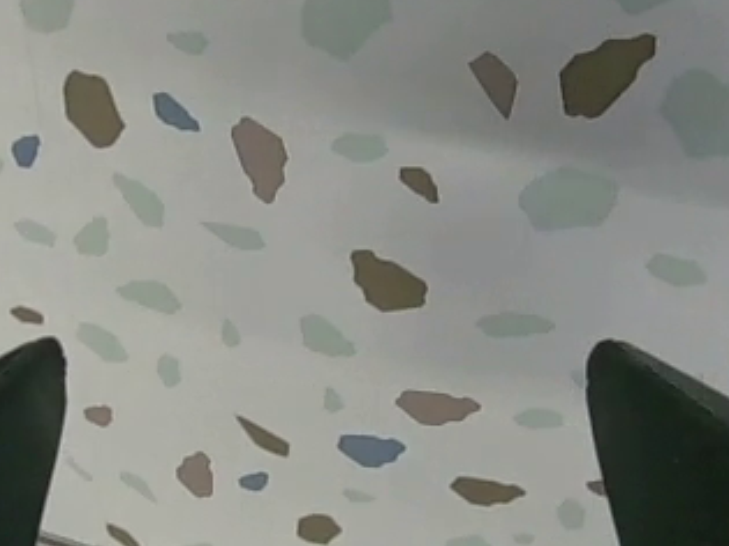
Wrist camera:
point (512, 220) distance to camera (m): 0.192
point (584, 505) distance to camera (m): 0.236
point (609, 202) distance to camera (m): 0.184
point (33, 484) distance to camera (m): 0.132
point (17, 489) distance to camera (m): 0.126
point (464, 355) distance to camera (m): 0.217
